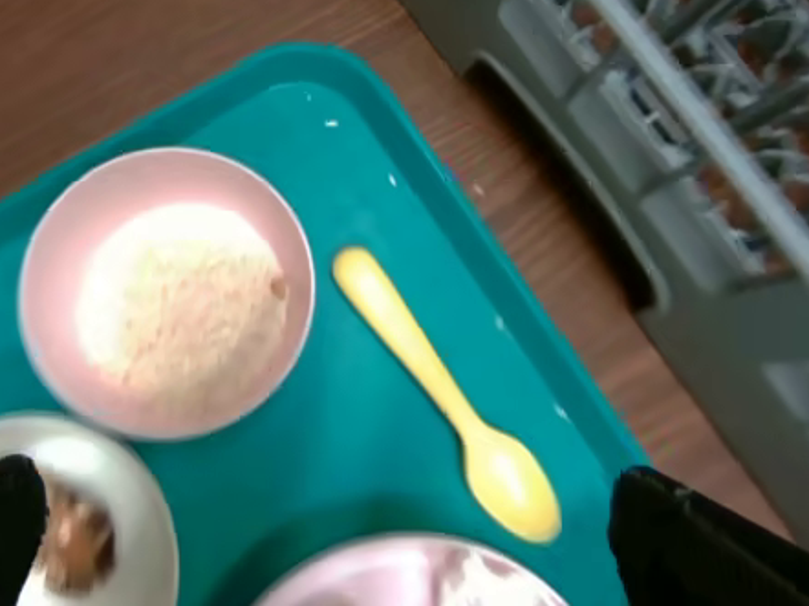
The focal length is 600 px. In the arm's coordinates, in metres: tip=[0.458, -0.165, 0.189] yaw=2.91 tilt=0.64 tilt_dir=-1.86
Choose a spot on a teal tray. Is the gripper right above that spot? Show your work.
Teal tray: at (334, 469)
Spot straight below the gripper: (309, 421)
Error right in the picture ≈ 0.011 m
Error up in the picture ≈ -0.022 m
Picture right, in the arm's axes = (cos(yaw), sin(yaw)) = (cos(2.91), sin(2.91)) = (-0.973, 0.230)
Picture up, in the arm's axes = (-sin(yaw), cos(yaw)) = (-0.230, -0.973)
Move = error right · picture right + error up · picture up = 0.011 · (-0.973, 0.230) + (-0.022) · (-0.230, -0.973) = (-0.006, 0.024) m
New position = tip + move = (0.458, -0.165) + (-0.006, 0.024) = (0.452, -0.141) m
Length of the move = √((-0.006)² + 0.024²) = 0.025 m
Lined up (within 0.02 m)? 0.025 ≥ 0.02, so no
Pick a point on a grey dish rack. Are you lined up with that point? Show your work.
Grey dish rack: at (703, 63)
Spot straight below the gripper: (309, 421)
Error right in the picture ≈ 0.203 m
Error up in the picture ≈ 0.185 m
Picture right, in the arm's axes = (cos(yaw), sin(yaw)) = (cos(2.91), sin(2.91)) = (-0.973, 0.230)
Picture up, in the arm's axes = (-sin(yaw), cos(yaw)) = (-0.230, -0.973)
Move = error right · picture right + error up · picture up = 0.203 · (-0.973, 0.230) + 0.185 · (-0.230, -0.973) = (-0.240, -0.133) m
New position = tip + move = (0.458, -0.165) + (-0.240, -0.133) = (0.218, -0.298) m
Length of the move = √((-0.240)² + (-0.133)²) = 0.274 m
Lined up (within 0.02 m)? 0.274 ≥ 0.02, so no
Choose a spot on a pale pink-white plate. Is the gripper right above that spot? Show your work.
Pale pink-white plate: at (158, 176)
Spot straight below the gripper: (309, 421)
Error right in the picture ≈ -0.066 m
Error up in the picture ≈ 0.103 m
Picture right, in the arm's axes = (cos(yaw), sin(yaw)) = (cos(2.91), sin(2.91)) = (-0.973, 0.230)
Picture up, in the arm's axes = (-sin(yaw), cos(yaw)) = (-0.230, -0.973)
Move = error right · picture right + error up · picture up = -0.066 · (-0.973, 0.230) + 0.103 · (-0.230, -0.973) = (0.041, -0.115) m
New position = tip + move = (0.458, -0.165) + (0.041, -0.115) = (0.499, -0.280) m
Length of the move = √(0.041² + (-0.115)²) = 0.122 m
Lined up (within 0.02 m)? 0.122 ≥ 0.02, so no
